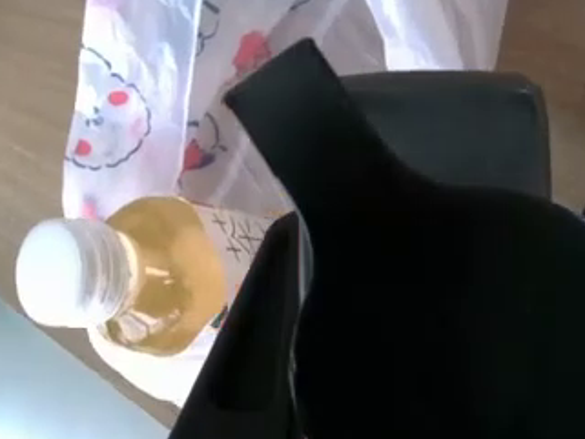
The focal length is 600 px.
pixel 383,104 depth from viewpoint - 9.7 centimeters.
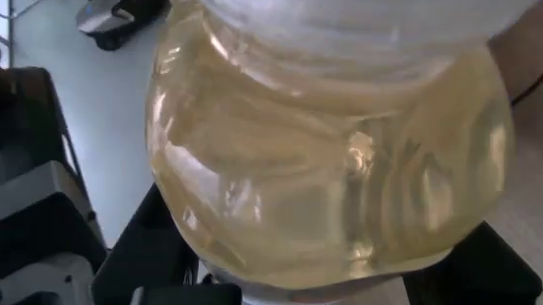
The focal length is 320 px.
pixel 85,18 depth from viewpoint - 164.0 centimeters.
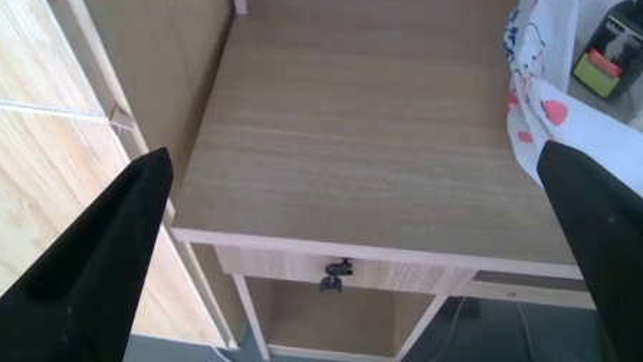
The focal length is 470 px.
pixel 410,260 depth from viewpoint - 45.7 centimeters.
